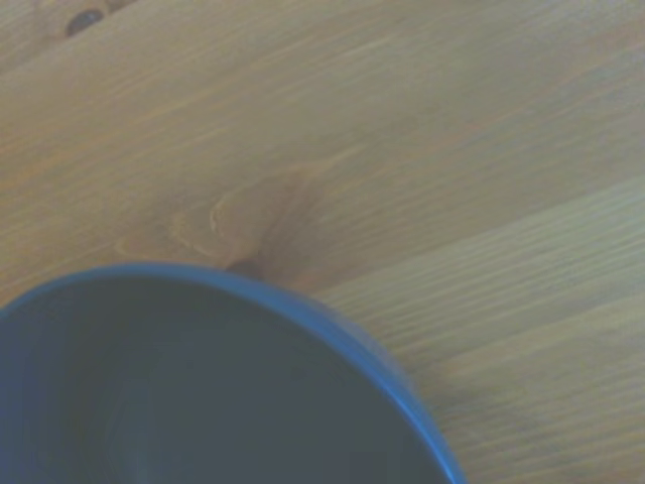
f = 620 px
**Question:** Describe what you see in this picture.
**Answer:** Part of a round, bowl-like object with a blue rim and dark interior sits at the lower left on a light brown wooden surface with visible grain and knots.

**Question:** Is the point at pixel x=423, y=151 less than 0.29 m out from the lens? Answer in JSON.
**Answer:** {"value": true}

**Question:** Report the point-to-point distance between the spot at x=432, y=321 and the point at pixel x=423, y=151. Answer in metres. No need to be exact. Answer in JSON.
**Answer:** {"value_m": 0.05}

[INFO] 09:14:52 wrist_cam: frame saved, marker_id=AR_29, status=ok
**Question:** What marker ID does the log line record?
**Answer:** The log line records the marker ID AR_29.

**Question:** Seen from the camera, which is farther off, the spot at x=576, y=436 or the spot at x=444, y=75? Answer in JSON.
**Answer:** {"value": "spot at x=444, y=75"}

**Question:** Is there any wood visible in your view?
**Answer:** Yes, a wooden surface with visible grain is in view.

**Question:** I'd like to know how much farther the spot at x=231, y=156 is than the spot at x=432, y=321 from where the camera is. Answer in metres. No need to be exact. Answer in JSON.
**Answer:** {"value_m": 0.03}

